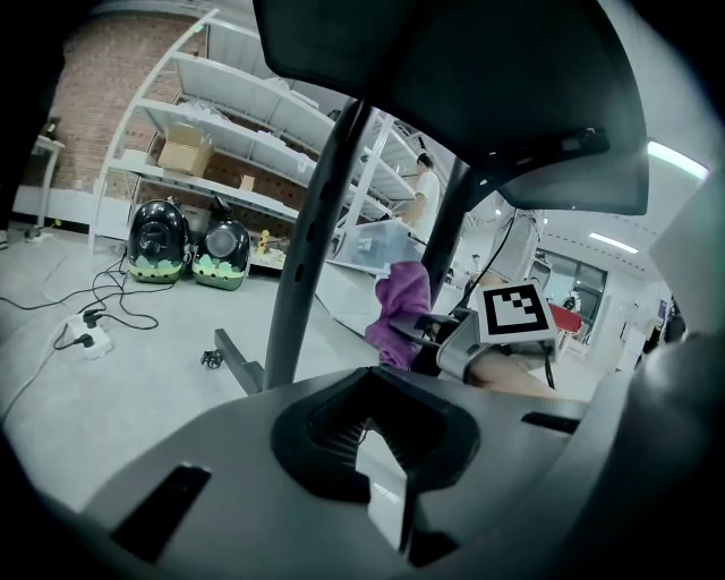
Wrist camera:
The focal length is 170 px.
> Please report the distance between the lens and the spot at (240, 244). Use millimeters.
856 mm
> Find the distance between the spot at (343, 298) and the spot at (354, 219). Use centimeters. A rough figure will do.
89 cm
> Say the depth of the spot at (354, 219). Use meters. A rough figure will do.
1.57 m
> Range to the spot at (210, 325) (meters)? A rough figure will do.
0.52 m
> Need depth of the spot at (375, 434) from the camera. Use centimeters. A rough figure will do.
36 cm
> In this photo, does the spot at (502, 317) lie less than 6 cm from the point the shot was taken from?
No
